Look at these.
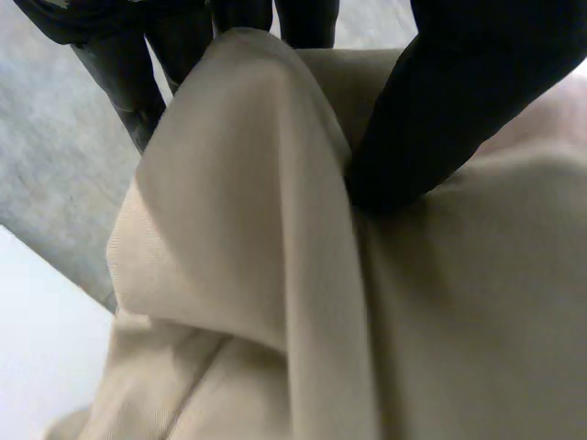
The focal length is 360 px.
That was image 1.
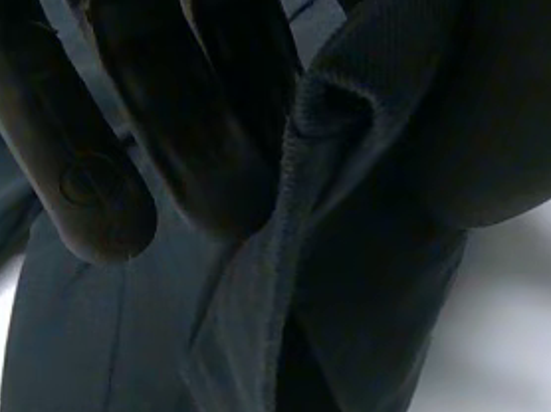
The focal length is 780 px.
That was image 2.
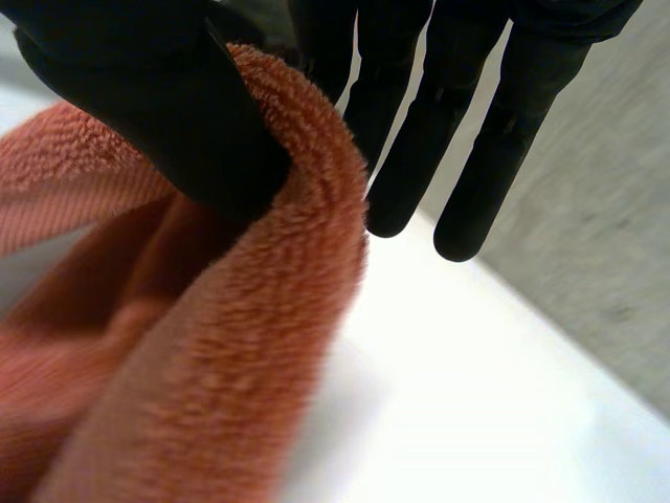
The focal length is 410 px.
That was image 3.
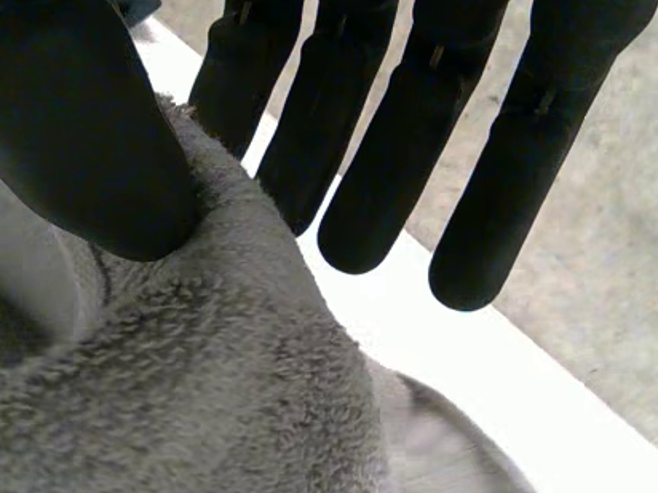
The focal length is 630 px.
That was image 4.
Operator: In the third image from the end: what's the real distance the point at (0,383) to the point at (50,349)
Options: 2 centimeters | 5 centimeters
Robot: 2 centimeters
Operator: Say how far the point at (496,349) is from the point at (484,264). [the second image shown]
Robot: 4 centimeters
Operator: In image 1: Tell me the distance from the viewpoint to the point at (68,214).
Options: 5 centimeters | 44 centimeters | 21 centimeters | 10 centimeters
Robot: 44 centimeters
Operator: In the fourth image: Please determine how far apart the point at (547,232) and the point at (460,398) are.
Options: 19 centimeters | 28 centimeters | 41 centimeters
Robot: 28 centimeters
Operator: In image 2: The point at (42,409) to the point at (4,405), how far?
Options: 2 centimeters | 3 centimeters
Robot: 2 centimeters
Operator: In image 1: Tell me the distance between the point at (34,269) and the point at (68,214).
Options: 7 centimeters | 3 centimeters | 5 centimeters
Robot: 7 centimeters
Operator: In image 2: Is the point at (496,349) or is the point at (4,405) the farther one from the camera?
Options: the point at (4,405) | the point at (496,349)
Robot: the point at (4,405)
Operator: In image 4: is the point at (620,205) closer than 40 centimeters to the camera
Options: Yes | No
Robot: No
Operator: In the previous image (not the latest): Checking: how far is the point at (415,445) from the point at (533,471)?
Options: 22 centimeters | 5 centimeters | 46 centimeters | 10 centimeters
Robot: 10 centimeters
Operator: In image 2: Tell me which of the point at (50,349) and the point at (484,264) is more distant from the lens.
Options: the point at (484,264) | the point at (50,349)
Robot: the point at (50,349)
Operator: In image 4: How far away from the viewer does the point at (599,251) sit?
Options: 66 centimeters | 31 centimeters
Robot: 66 centimeters
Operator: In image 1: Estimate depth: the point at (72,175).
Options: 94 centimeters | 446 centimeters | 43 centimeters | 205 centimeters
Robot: 43 centimeters
